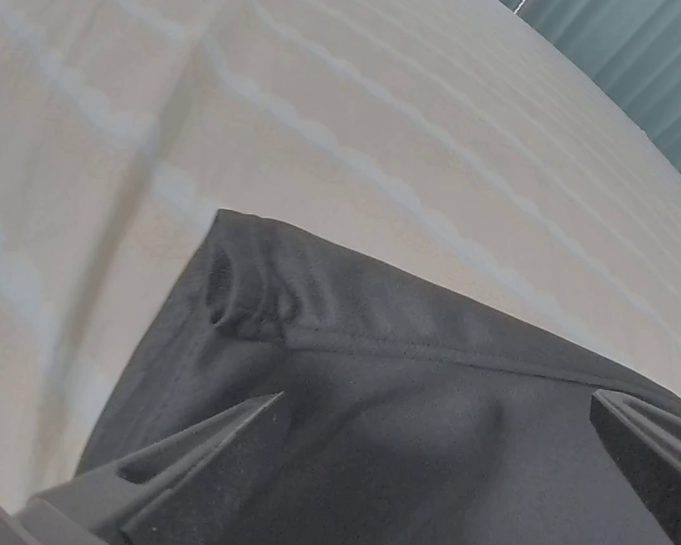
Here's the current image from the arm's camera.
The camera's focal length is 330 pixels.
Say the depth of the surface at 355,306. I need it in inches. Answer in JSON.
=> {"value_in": 5.0}
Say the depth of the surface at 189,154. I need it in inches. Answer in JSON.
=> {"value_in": 5.8}
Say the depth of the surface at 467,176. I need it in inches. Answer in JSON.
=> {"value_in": 8.0}
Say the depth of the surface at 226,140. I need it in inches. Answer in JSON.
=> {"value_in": 6.2}
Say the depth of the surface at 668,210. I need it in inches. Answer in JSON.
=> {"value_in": 14.9}
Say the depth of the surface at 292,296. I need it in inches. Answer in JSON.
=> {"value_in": 4.8}
